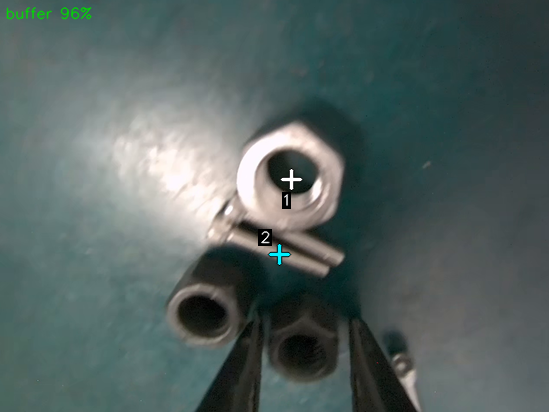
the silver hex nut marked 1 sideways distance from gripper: Left by 2 mm.
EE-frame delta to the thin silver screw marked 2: Left by 6 mm, up by 31 mm and forward by 3 mm.
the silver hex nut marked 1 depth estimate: 82 mm.
